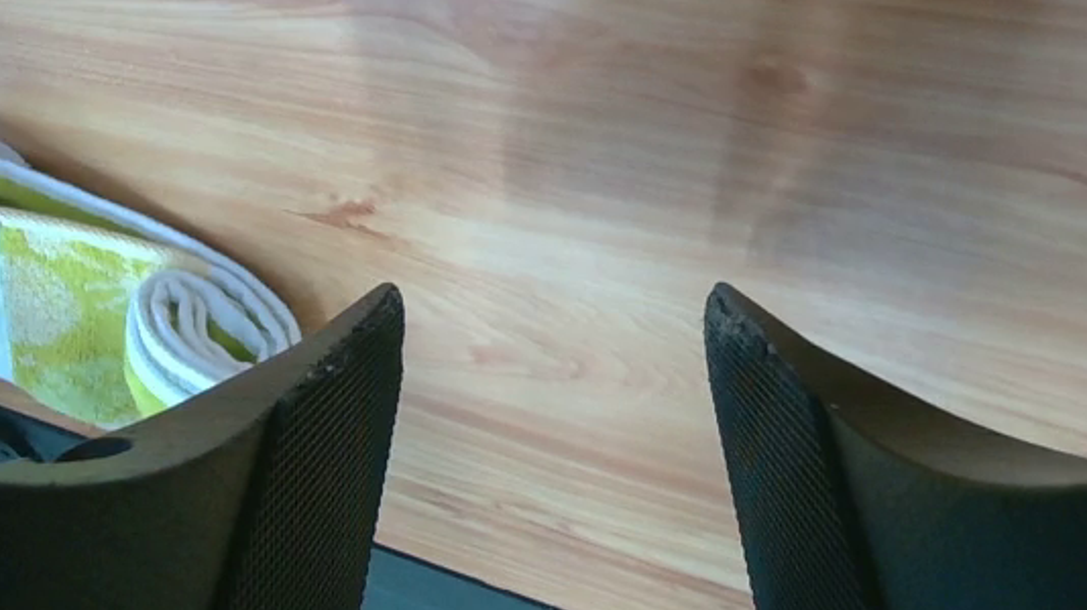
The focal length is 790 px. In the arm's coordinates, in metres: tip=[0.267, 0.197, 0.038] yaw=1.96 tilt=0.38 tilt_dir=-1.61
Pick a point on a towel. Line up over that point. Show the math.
Towel: at (92, 306)
Where the gripper would land: (593, 225)
Offset right in the picture ≈ -0.152 m
Offset up in the picture ≈ -0.065 m
Picture right, in the arm's axes = (cos(yaw), sin(yaw)) = (cos(1.96), sin(1.96)) = (-0.379, 0.925)
Picture up, in the arm's axes = (-sin(yaw), cos(yaw)) = (-0.925, -0.379)
Move = offset right × picture right + offset up × picture up = -0.152 × (-0.379, 0.925) + (-0.065) × (-0.925, -0.379) = (0.118, -0.116) m
New position = tip + move = (0.267, 0.197) + (0.118, -0.116) = (0.385, 0.081) m
Length of the move = √(0.118² + (-0.116)²) = 0.165 m
Lined up before the move (within 0.02 m)? 0.165 ≥ 0.02, so no
